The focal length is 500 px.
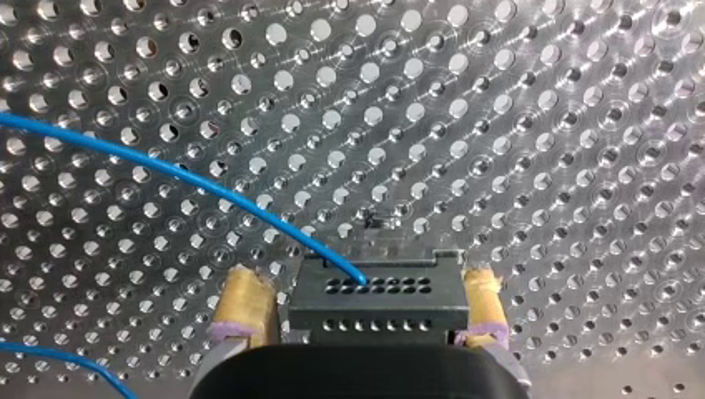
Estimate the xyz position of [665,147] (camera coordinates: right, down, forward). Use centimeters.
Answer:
(14.5, -3.1, 23.4)

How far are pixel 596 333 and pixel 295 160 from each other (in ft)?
0.627

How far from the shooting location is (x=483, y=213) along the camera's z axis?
0.253 m

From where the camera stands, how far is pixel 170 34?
0.732 feet

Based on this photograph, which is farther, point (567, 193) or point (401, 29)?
point (567, 193)

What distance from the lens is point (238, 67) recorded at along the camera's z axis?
0.228 m

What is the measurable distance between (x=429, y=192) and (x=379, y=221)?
1.17 inches

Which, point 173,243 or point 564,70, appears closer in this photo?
point 564,70

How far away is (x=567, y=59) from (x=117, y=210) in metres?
0.231

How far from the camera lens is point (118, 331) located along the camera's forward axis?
0.296 metres

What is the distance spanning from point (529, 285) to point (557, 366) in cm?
6.0

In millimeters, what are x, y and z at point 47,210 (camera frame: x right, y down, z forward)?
(-162, -2, 264)

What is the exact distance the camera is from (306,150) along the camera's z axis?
24.3 centimetres

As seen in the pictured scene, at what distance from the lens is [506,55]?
0.723 feet

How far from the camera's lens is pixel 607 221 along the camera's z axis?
0.251 metres

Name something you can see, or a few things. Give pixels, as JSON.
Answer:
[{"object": "connector", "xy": [374, 300]}]

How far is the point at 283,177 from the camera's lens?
0.249m

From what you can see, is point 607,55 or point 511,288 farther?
point 511,288
